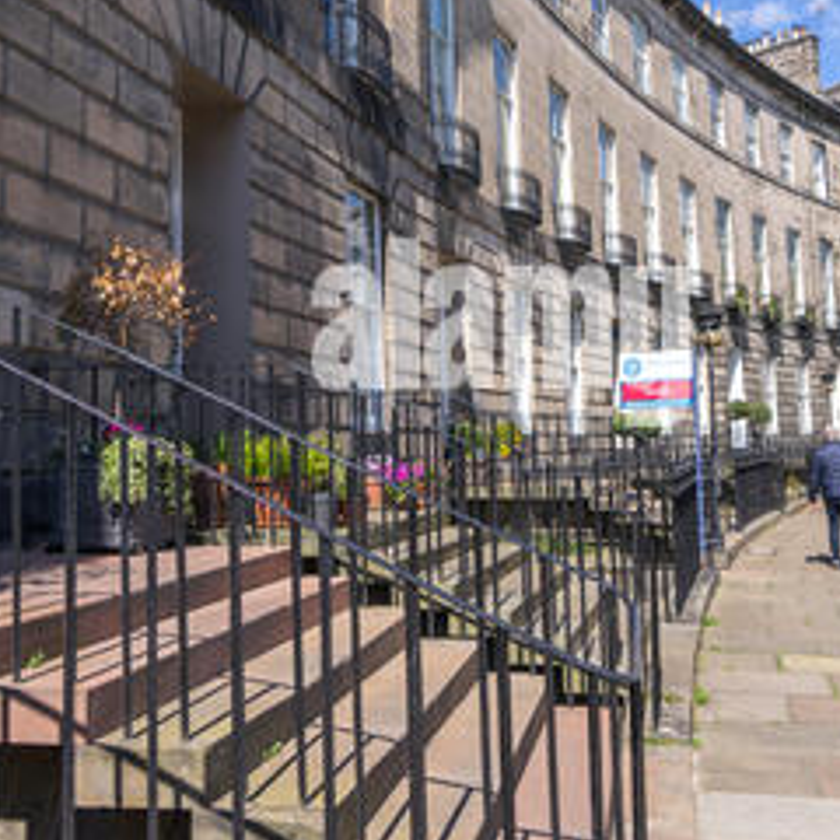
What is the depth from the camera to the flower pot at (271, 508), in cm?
644.1
